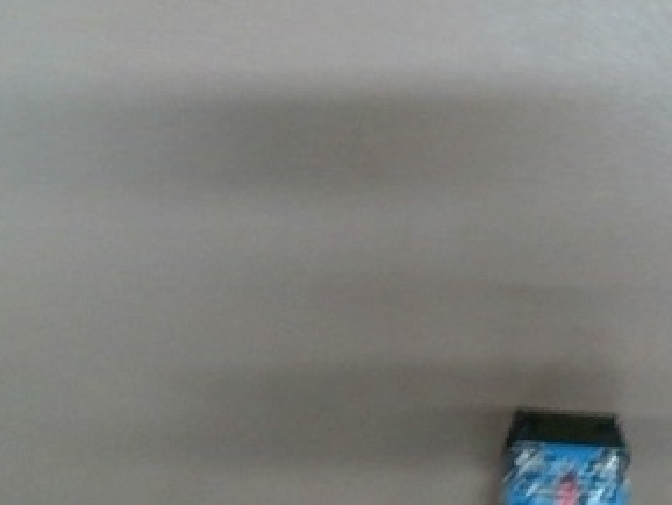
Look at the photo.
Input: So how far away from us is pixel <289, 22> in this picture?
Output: Estimated at 268 mm.
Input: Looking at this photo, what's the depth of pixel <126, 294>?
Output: Roughly 296 mm from the viewpoint.
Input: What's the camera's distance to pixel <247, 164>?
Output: It's 279 mm away.
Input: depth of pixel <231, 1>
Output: It's roughly 271 mm from the lens.
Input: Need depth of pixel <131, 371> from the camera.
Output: It's roughly 301 mm from the lens.
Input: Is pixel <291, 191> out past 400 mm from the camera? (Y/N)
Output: N
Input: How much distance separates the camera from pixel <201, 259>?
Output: Around 289 mm.
